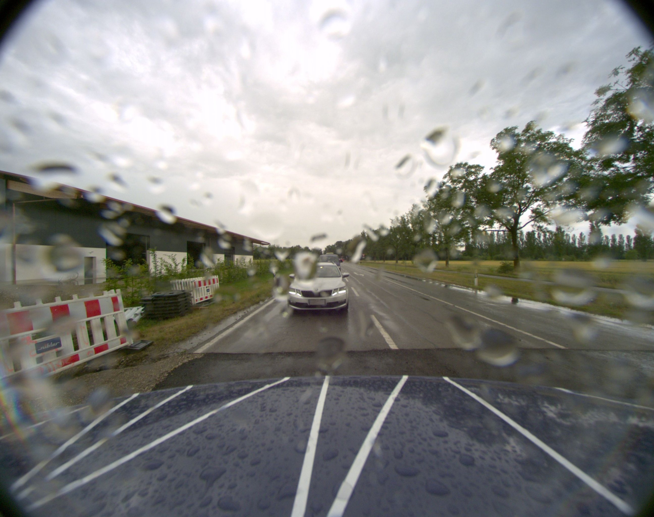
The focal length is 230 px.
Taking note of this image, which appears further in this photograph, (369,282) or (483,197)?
(483,197)

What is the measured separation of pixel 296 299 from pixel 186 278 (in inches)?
333

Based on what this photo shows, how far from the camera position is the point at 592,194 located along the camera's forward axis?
10541mm

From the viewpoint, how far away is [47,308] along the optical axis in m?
8.97

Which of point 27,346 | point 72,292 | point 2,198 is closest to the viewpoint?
point 27,346

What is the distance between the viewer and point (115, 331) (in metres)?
3.84

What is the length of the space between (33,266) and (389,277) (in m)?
29.2

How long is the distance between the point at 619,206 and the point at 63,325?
18528mm

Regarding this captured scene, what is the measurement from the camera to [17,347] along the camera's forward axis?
2.70 meters

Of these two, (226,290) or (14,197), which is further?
(14,197)

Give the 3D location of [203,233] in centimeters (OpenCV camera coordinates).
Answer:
(-2346, -515, 4315)

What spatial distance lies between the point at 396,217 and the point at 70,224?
46.4m

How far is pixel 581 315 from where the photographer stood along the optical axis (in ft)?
23.0

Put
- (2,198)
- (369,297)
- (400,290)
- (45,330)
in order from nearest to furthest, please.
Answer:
(45,330), (369,297), (400,290), (2,198)

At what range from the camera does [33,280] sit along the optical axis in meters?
18.4

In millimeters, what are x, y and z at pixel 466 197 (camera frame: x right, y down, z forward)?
(11455, -5241, 18994)

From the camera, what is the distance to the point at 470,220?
19903 mm

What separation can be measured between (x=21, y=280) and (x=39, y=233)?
391 cm

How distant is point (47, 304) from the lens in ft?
29.9

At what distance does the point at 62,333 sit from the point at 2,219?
24.7 meters

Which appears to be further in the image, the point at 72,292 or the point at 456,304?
the point at 72,292

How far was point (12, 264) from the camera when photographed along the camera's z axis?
17.1 meters

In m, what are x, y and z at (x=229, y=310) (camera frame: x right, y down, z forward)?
(-3.29, 1.66, 7.69)
